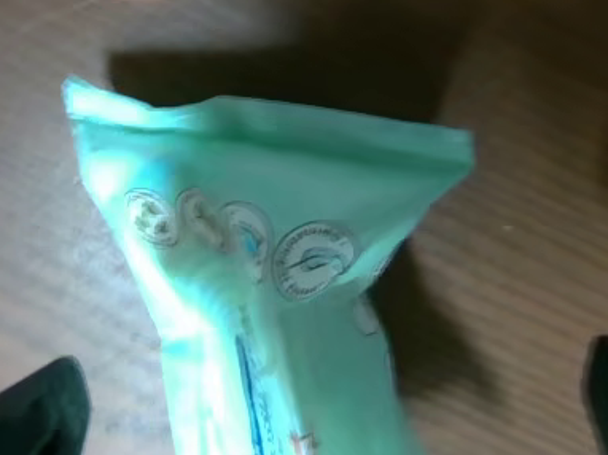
left or right from the fingertips to the pale green toilet tissue pack - Left.
the pale green toilet tissue pack forward offset from the fingertips along the gripper's pointing direction - 1.9 cm.
wrist image vertical delta from the gripper's centerline to the pale green toilet tissue pack - Up 3.1 cm.
